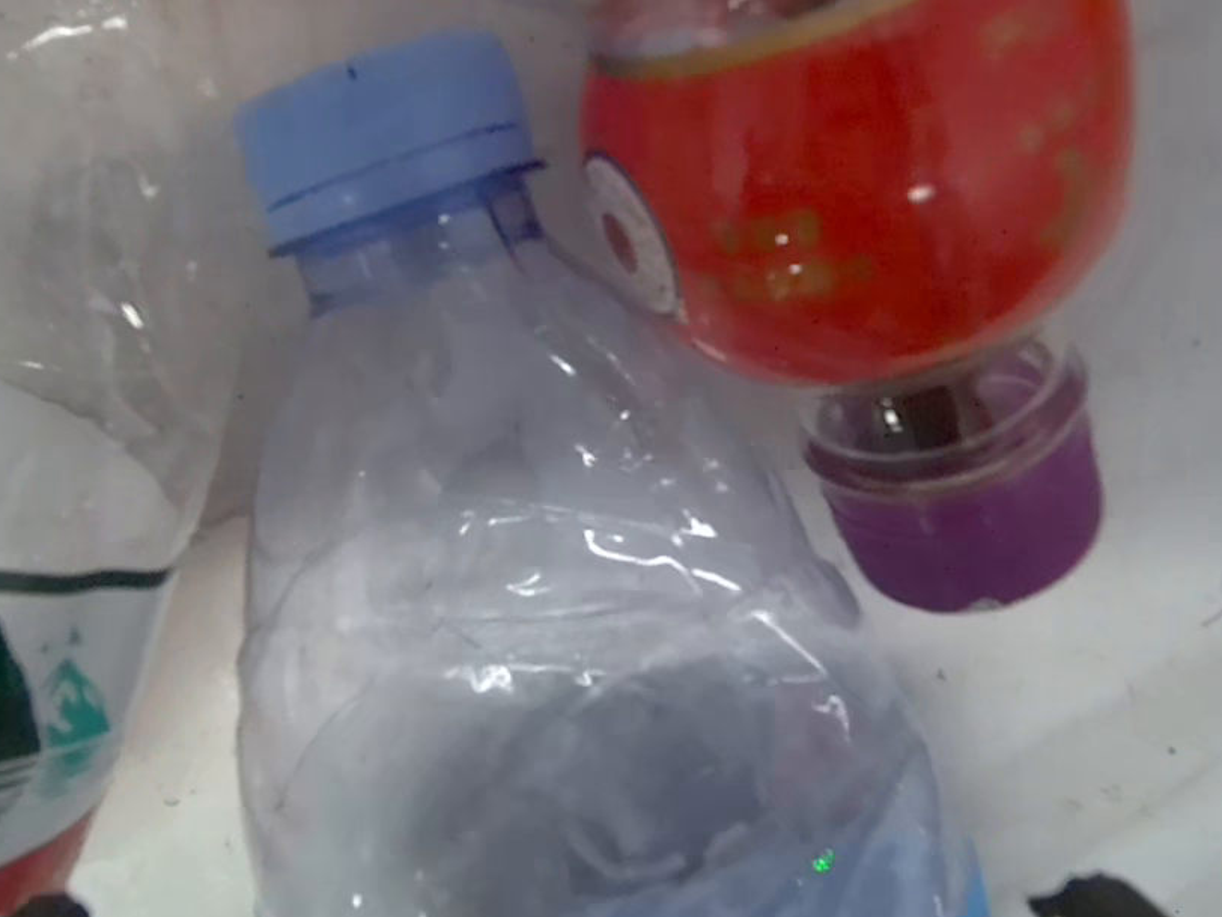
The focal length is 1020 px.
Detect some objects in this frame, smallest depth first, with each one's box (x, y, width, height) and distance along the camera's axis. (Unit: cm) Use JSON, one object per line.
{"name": "clear bottle blue cap", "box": [235, 30, 304, 223], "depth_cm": 10.1}
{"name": "plastic bottle purple cap", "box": [822, 417, 283, 196], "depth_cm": 11.5}

